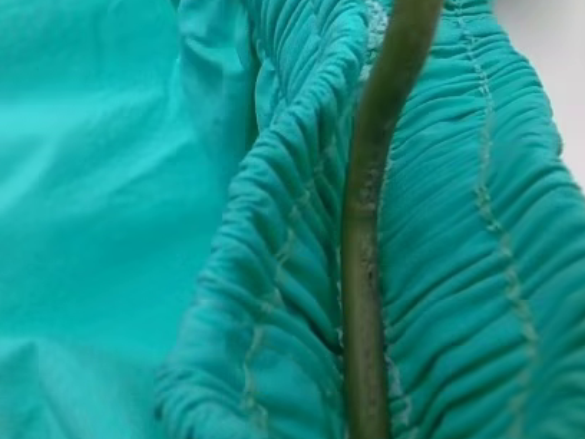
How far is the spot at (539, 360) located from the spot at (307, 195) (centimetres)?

3 centimetres

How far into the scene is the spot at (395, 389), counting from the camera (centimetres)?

7 centimetres

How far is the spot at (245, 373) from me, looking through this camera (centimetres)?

7 centimetres

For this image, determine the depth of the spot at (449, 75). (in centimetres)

8 centimetres

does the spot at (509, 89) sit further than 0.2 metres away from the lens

No

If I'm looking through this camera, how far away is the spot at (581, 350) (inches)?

3 inches

